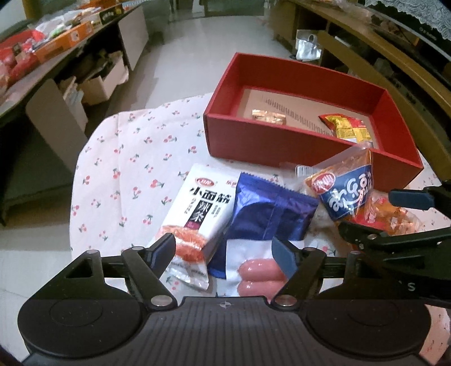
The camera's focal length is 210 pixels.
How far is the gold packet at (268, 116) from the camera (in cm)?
30.9
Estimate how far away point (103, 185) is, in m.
0.24
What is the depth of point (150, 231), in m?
0.22
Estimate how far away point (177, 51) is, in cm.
113.7
